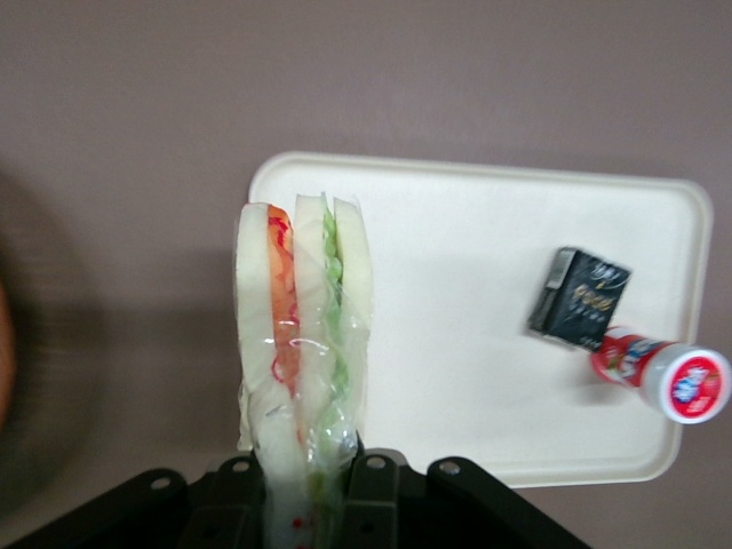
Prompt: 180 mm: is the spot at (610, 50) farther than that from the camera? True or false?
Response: true

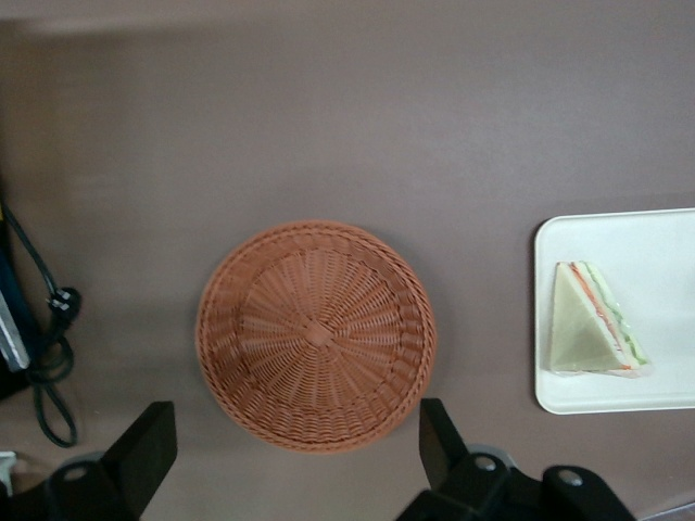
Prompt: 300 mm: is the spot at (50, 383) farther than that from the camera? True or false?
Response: true

